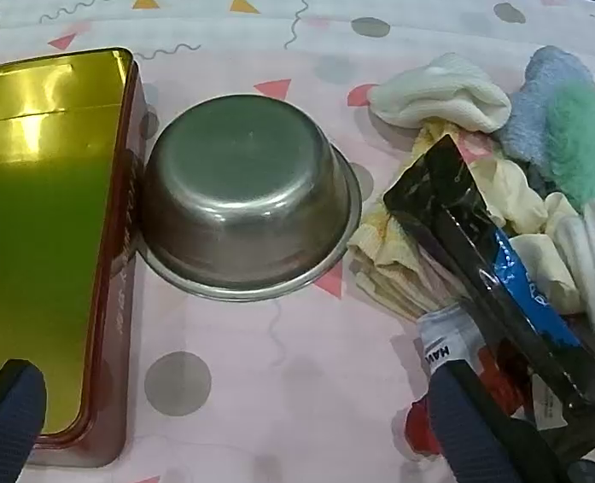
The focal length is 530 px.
est. distance the spot at (505,453) to the spot at (481,453) (inches): 0.3
est. distance the spot at (378,369) to the spot at (14,226) (inches): 8.5
est. distance the spot at (216,237) to the spot at (322,275) (inches): 2.3
more distant of the spot at (481,453) / the spot at (216,237): spot at (216,237)
farther of the spot at (505,453) and the spot at (14,226): spot at (14,226)
the spot at (378,369) distance to camera (inches): 9.5
